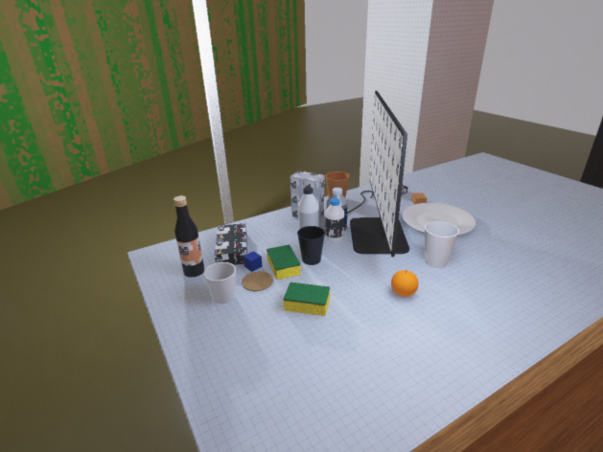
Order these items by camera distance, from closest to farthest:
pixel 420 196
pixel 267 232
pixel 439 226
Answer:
pixel 439 226
pixel 267 232
pixel 420 196

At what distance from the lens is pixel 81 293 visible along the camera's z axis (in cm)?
216.6

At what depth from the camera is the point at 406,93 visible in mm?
2227

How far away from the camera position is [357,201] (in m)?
1.49

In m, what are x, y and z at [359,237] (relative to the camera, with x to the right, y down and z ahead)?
(0.187, 0.035, 1.238)

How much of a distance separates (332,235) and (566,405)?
2.787 ft

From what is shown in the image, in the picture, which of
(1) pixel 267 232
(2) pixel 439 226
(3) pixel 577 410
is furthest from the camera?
(1) pixel 267 232

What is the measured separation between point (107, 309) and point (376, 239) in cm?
155.0

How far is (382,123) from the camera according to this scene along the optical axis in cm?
111.9

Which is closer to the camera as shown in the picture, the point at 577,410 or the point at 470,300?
the point at 577,410

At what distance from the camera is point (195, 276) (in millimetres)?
1090

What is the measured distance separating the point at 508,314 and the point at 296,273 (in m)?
0.54

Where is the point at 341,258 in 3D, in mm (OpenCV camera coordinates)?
(120, 96, 1154)

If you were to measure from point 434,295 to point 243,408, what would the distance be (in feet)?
1.80

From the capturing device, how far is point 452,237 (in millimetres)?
1036

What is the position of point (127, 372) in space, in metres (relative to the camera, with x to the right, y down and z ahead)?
(-0.749, 0.636, 1.675)

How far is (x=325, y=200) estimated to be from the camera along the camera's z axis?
1.50 m

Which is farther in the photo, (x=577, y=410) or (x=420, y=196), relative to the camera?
(x=420, y=196)

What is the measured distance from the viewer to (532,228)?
4.183 ft

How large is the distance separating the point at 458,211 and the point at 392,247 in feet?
1.69

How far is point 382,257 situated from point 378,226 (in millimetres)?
169

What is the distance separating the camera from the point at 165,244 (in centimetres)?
124.9
